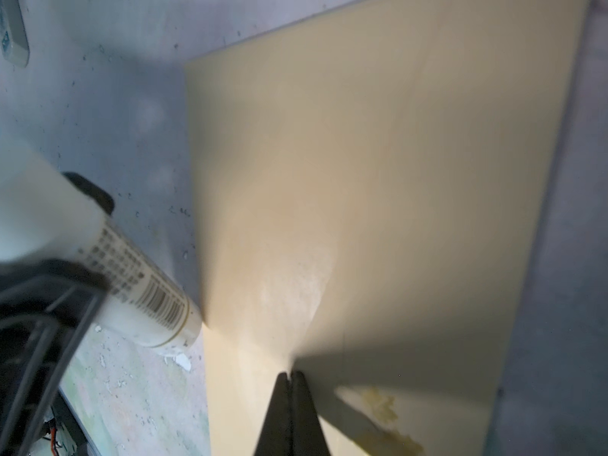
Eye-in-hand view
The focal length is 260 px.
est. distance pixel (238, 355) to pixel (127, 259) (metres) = 0.06
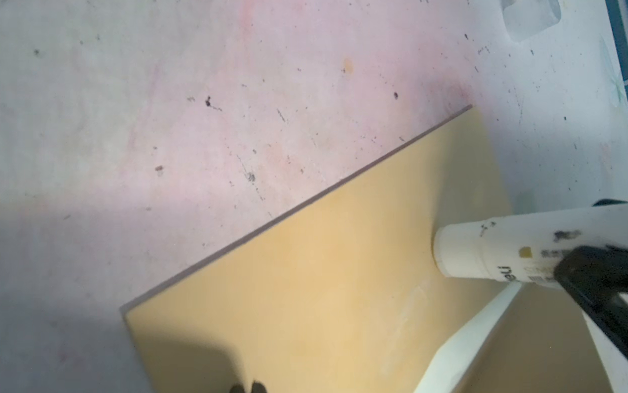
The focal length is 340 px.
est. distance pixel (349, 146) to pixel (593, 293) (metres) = 0.09
